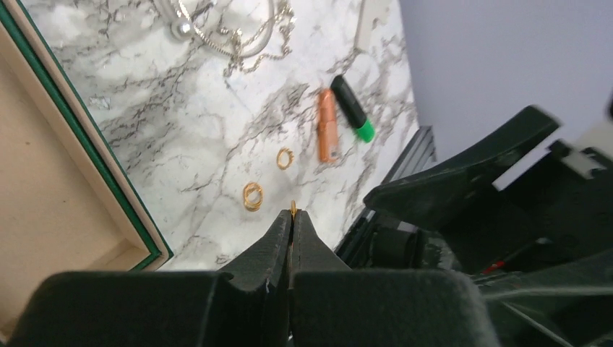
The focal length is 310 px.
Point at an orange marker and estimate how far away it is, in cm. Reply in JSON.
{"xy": [326, 126], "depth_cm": 36.2}
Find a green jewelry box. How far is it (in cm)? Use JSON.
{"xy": [77, 225], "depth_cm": 15.2}
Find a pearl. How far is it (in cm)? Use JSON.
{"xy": [181, 27], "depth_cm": 22.5}
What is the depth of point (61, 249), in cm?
14.7
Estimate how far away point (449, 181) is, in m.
0.18
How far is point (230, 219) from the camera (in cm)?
27.7
